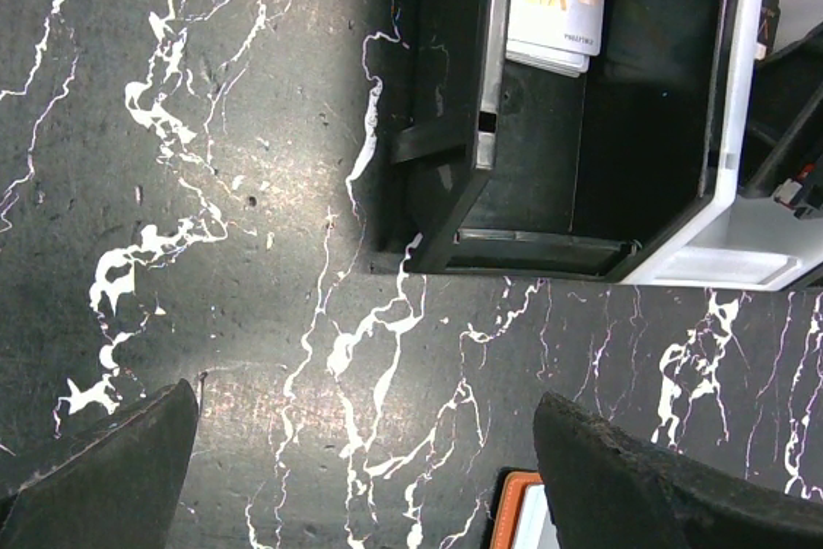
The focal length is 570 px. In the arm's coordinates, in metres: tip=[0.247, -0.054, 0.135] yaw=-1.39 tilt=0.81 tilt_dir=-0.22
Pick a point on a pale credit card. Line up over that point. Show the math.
Pale credit card: pixel (556, 6)
Going straight down, the gripper lands at: (265, 331)
Gap right in the picture ≈ 0.140 m
Gap up in the picture ≈ 0.153 m
Picture right, in the arm's axes = (cos(yaw), sin(yaw)) = (cos(-1.39), sin(-1.39)) = (0.180, -0.984)
Picture up, in the arm's axes = (-sin(yaw), cos(yaw)) = (0.984, 0.180)
Move = gap right · picture right + gap up · picture up = 0.140 · (0.180, -0.984) + 0.153 · (0.984, 0.180) = (0.176, -0.110) m
New position = tip + move = (0.247, -0.054) + (0.176, -0.110) = (0.423, -0.164) m
Length of the move = √(0.176² + (-0.110)²) = 0.208 m
Already lined up (within 0.02 m)? 0.208 ≥ 0.02, so no
